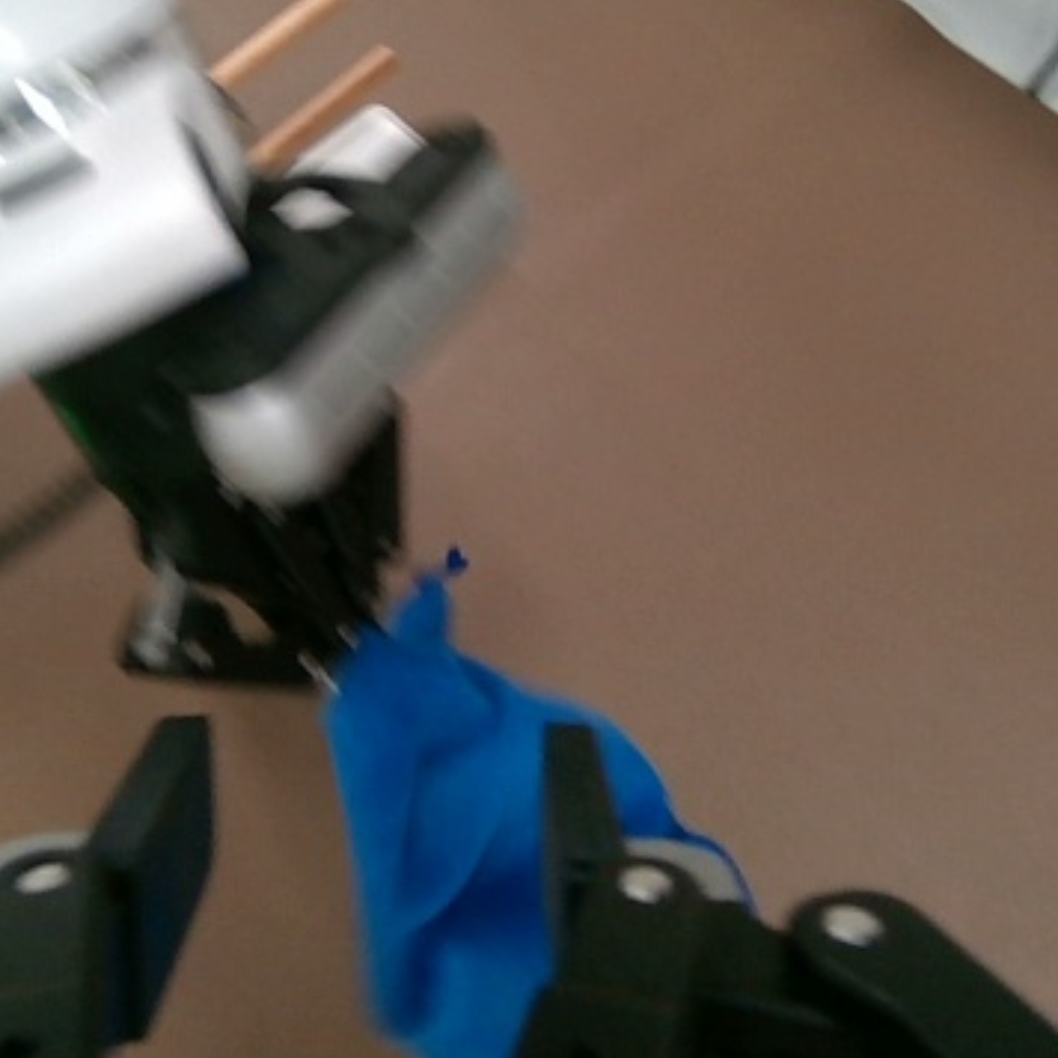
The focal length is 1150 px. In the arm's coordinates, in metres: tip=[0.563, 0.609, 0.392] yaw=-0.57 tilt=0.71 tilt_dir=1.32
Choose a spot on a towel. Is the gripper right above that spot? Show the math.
Towel: pixel (453, 833)
Spot straight below the gripper: (674, 966)
Error right in the image: about -0.021 m
Error up in the image: about 0.013 m
Image right, in the arm's axes = (cos(yaw), sin(yaw)) = (cos(-0.57), sin(-0.57)) = (0.842, -0.540)
Image up, in the arm's axes = (-sin(yaw), cos(yaw)) = (0.540, 0.842)
Move = error right * image right + error up * image up = -0.021 * (0.842, -0.540) + 0.013 * (0.540, 0.842) = (-0.011, 0.022) m
Target = tip + move = (0.563, 0.609) + (-0.011, 0.022) = (0.552, 0.631) m
Distance to move = sqrt((-0.011)^2 + 0.022^2) = 0.025 m
Lined up (within 0.02 m)? 0.025 >= 0.02, so no
